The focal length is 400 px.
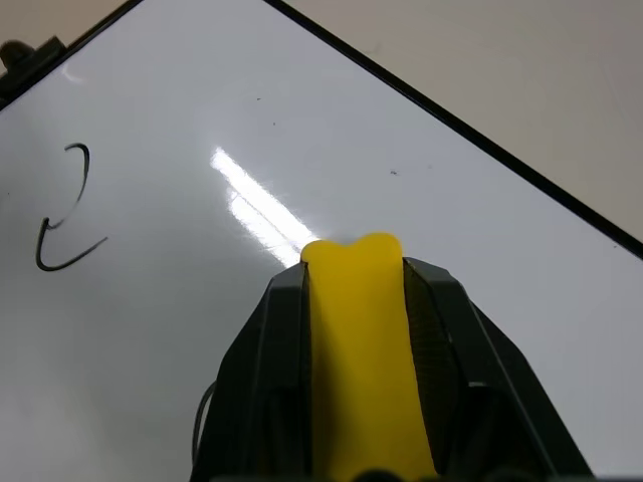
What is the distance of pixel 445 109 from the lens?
140 mm

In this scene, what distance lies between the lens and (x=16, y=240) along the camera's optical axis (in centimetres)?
13.9

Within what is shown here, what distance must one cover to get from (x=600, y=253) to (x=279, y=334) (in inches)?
4.04

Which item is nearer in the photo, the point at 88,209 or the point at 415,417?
the point at 415,417

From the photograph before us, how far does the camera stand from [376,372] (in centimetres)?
8.7

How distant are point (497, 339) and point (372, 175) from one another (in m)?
0.078

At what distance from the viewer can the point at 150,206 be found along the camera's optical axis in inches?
5.48

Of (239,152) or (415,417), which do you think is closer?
(415,417)

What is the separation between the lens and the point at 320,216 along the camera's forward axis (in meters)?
0.133

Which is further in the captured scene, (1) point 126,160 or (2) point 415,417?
(1) point 126,160

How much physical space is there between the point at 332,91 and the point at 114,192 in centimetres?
8.7

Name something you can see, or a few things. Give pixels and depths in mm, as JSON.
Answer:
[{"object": "yellow eraser", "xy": [362, 381], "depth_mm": 87}]

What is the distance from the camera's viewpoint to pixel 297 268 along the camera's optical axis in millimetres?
95

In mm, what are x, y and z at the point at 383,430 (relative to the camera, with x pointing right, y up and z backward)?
(14, -40, -82)

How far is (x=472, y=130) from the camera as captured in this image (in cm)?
13.6

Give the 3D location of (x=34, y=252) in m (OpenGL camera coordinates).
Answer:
(-0.099, -0.004, -0.137)

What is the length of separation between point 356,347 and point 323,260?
0.022 metres

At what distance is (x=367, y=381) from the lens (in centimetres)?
8.7
